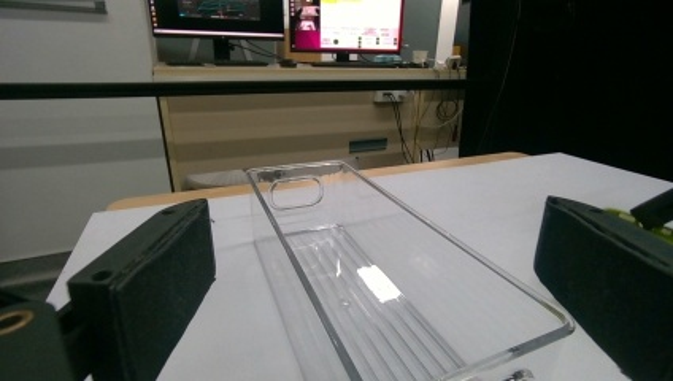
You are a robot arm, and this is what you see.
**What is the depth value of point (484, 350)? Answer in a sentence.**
The depth of point (484, 350) is 7.9 inches.

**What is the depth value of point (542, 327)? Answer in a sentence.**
The depth of point (542, 327) is 6.3 inches.

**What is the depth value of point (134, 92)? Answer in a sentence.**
The depth of point (134, 92) is 38.2 inches.

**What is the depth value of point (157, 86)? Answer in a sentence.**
The depth of point (157, 86) is 38.9 inches.

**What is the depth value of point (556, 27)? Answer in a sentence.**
The depth of point (556, 27) is 51.6 inches.

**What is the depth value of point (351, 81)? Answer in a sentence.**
The depth of point (351, 81) is 47.8 inches.

